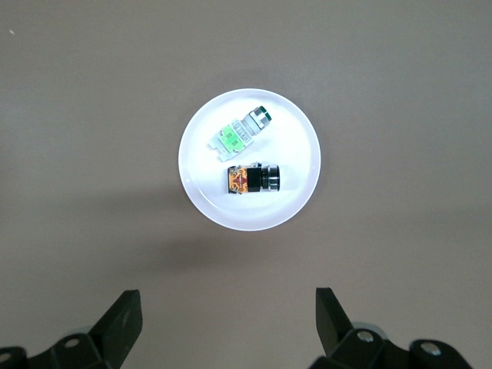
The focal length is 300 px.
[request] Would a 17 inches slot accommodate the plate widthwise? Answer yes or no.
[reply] yes
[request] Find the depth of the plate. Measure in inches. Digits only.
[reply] 15.7
